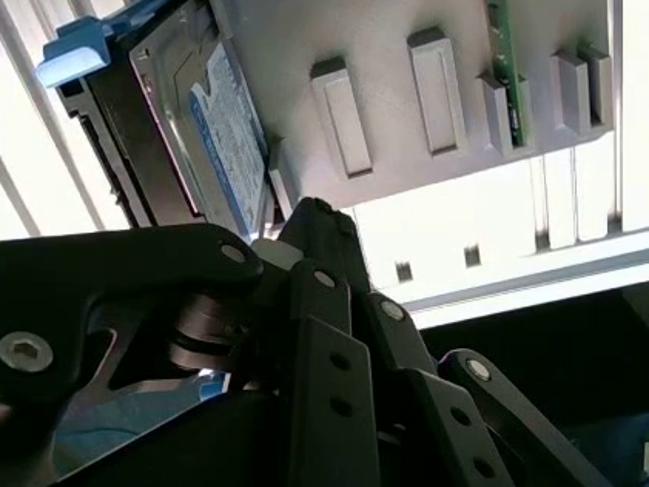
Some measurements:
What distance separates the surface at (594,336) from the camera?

I'd say 123.3 cm.

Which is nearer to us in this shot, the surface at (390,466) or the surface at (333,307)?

The surface at (390,466) is closer to the camera.

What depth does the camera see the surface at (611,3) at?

I'd estimate 29.6 cm.

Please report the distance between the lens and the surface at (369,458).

That's 7.7 cm.

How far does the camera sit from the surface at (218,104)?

It's about 21.9 cm away.

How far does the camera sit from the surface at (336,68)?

Maybe 28.9 cm.

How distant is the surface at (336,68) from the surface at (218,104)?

Straight line: 8.9 cm.

